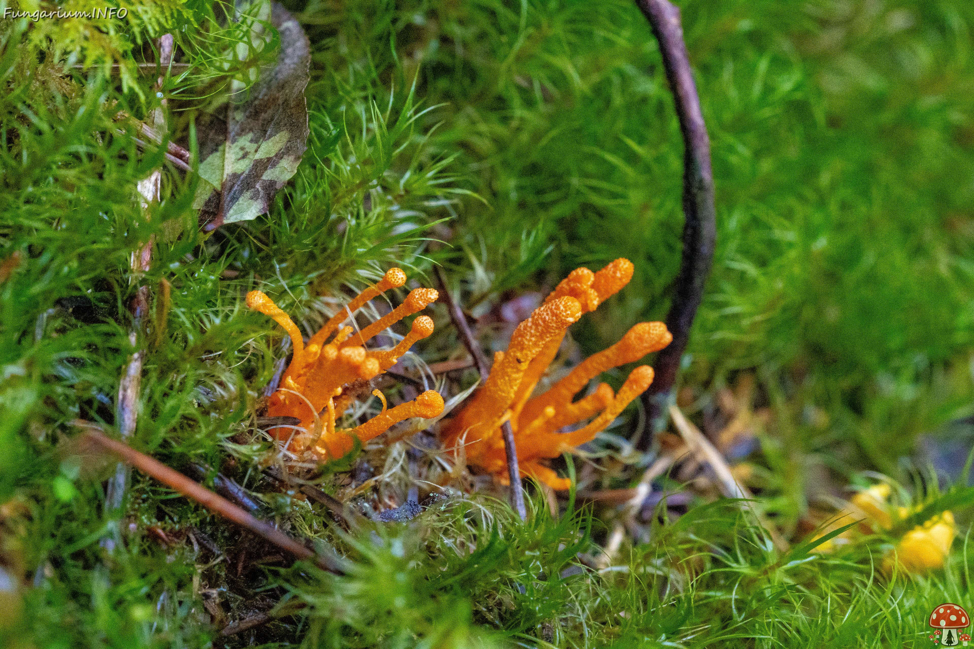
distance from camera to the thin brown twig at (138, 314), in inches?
3.9
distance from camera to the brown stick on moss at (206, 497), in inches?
3.6
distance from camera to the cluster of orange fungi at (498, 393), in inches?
4.3
